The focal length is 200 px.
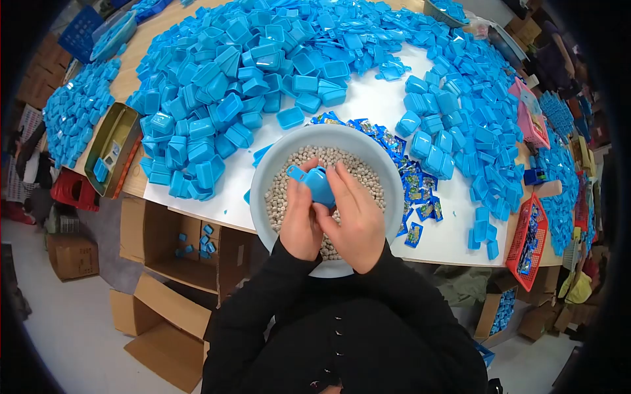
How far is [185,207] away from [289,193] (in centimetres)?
30.0

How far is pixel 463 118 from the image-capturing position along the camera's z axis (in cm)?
40.6

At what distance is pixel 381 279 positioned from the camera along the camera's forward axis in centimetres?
30.4

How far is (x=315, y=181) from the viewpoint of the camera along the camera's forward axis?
0.26m

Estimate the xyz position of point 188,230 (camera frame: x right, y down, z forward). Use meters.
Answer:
(-0.738, 0.190, 1.077)

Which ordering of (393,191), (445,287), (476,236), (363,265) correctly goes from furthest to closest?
(445,287) > (476,236) > (393,191) > (363,265)

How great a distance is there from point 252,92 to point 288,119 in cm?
10.4

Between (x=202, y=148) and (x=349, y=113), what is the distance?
1.103ft

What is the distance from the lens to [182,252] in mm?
1037

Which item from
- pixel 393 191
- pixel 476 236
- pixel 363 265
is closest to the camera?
pixel 363 265

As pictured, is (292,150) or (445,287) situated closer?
(292,150)

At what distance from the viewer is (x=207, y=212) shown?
414 mm

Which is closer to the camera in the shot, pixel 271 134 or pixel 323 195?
pixel 323 195

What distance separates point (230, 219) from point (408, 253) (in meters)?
0.40

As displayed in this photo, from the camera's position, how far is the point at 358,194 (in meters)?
0.25

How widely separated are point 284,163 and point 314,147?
0.07m

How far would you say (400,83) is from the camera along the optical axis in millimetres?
453

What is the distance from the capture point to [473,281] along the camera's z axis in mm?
834

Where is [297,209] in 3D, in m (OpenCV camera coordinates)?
(-0.014, 0.013, 0.247)

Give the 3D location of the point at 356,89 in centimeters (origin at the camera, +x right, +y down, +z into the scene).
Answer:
(11.9, -27.5, 44.5)

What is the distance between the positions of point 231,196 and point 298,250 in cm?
23.8

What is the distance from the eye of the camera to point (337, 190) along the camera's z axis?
0.820 feet

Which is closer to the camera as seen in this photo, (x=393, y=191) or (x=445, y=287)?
(x=393, y=191)
